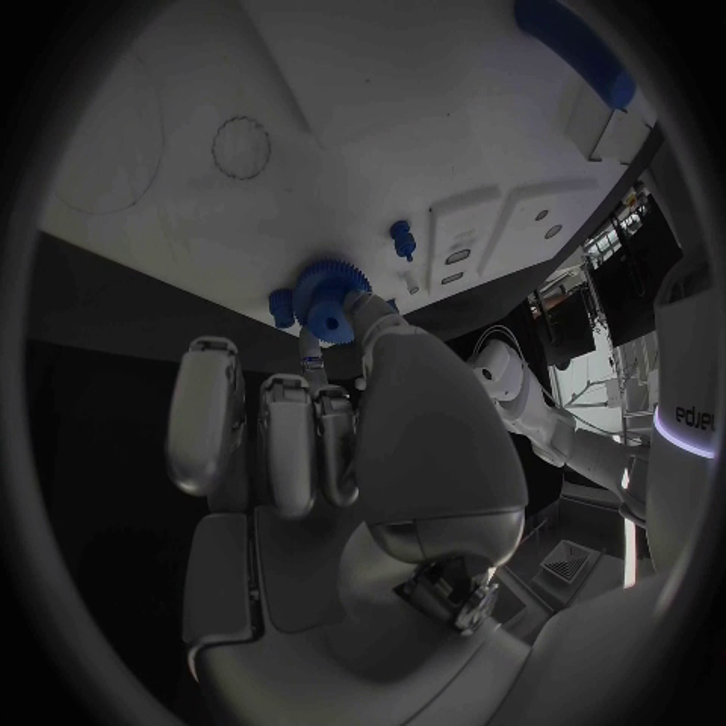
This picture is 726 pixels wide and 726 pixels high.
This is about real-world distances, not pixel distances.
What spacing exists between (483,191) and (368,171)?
0.268 feet

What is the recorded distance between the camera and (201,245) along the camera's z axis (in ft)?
0.28

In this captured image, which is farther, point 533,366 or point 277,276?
point 533,366

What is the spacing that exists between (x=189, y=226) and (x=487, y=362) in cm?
33.3

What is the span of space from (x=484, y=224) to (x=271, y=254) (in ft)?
0.51

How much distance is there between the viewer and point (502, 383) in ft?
0.86

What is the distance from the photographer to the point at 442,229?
0.12 m

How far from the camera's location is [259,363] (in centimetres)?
28.9

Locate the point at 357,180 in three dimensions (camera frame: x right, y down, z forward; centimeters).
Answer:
(0.0, -7.2, 8.5)

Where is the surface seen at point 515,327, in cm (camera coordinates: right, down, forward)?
(105.8, -18.8, 111.0)

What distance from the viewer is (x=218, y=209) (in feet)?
0.24

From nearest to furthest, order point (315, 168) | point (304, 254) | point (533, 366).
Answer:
point (315, 168) < point (304, 254) < point (533, 366)

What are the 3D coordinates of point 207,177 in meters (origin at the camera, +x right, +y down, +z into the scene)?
(-0.062, -0.061, 0.057)

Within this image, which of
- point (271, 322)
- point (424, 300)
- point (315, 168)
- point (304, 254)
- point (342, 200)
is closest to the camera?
point (315, 168)

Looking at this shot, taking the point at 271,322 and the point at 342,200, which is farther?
the point at 271,322

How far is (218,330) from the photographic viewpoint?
0.549 ft

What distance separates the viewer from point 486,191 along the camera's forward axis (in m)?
0.10

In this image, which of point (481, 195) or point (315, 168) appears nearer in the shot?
point (315, 168)

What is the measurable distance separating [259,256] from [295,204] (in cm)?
3.8

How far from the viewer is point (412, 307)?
26.5 centimetres

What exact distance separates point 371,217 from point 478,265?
15.2cm

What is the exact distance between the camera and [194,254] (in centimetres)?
8.6

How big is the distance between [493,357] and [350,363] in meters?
0.30
